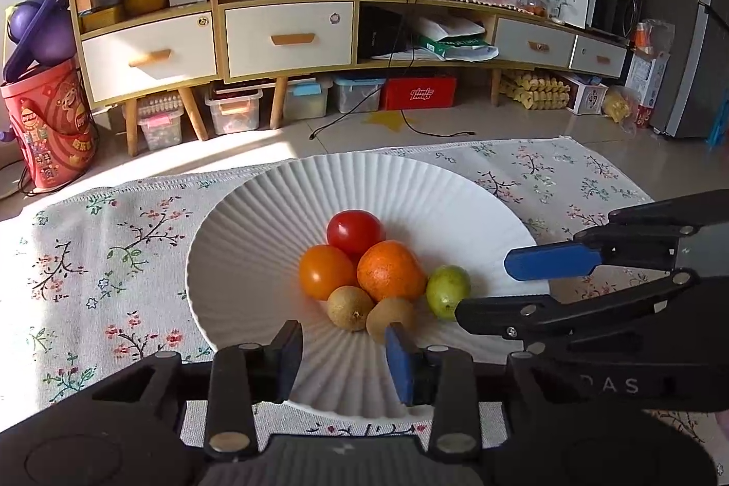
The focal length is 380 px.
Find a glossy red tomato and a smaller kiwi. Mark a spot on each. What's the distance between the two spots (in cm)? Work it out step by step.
Glossy red tomato: pixel (353, 231), depth ≈ 22.7 cm
Smaller kiwi: pixel (394, 309), depth ≈ 18.7 cm
Offset across the image ≈ 4.4 cm
Depth offset = 22.7 − 18.7 = 4.0 cm
Distance = √(offset across the image² + depth offset²) = √(4.4² + 4.0²) = 5.9 cm
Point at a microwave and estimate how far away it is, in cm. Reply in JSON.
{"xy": [587, 1], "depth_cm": 108.2}
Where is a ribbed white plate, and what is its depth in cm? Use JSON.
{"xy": [248, 247], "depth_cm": 22.9}
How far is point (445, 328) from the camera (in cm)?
19.7
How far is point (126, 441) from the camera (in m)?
0.05
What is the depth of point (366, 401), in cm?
14.9
